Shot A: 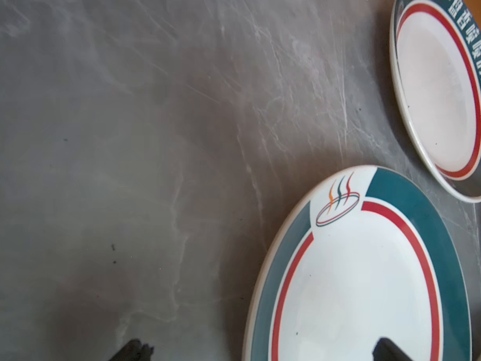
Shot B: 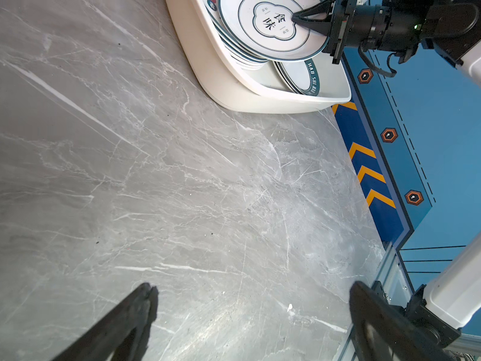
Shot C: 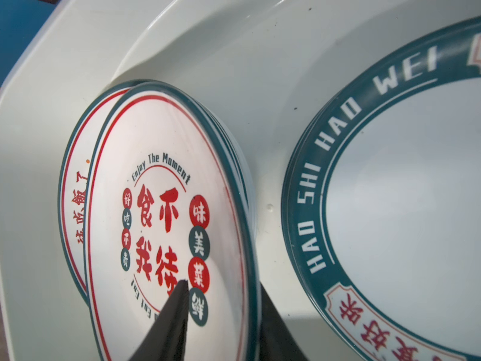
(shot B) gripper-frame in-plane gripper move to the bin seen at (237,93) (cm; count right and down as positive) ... [-1.9, -5.8]
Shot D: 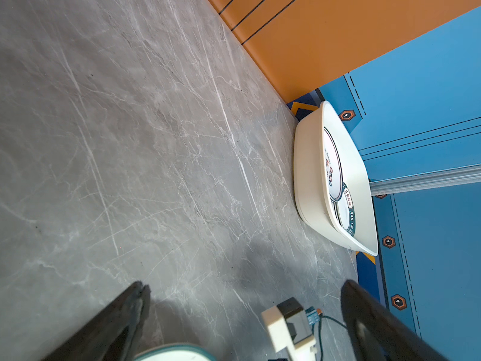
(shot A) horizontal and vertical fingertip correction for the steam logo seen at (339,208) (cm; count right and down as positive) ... [5.3, -0.9]
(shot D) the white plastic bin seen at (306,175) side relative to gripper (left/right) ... right
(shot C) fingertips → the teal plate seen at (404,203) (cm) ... 11.9
